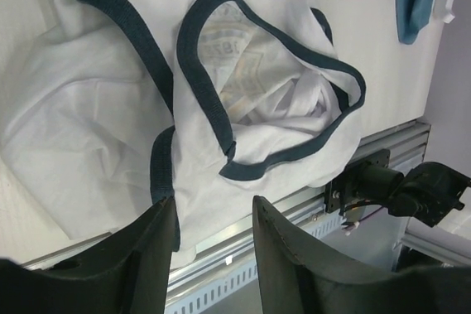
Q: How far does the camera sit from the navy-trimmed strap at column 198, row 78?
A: Roughly 219 mm from the viewpoint.
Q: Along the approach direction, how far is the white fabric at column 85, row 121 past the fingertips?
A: 79 mm ahead.
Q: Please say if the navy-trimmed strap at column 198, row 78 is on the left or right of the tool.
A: Left, judging by the image.
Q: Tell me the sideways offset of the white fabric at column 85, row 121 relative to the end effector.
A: About 86 mm to the left.
